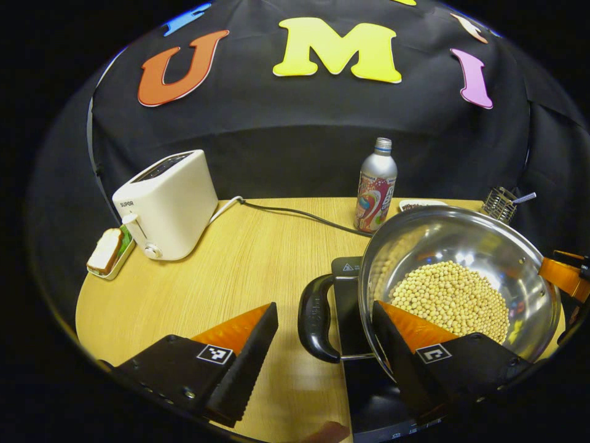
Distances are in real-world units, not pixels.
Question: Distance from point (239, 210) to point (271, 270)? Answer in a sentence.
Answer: They're about 20.5 cm apart.

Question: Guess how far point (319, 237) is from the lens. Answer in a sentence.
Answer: Its depth is about 35.5 cm.

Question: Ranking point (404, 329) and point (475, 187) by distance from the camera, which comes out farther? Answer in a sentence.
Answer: It would be point (475, 187).

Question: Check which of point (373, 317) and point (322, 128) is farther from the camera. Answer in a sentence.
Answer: Point (322, 128) is farther.

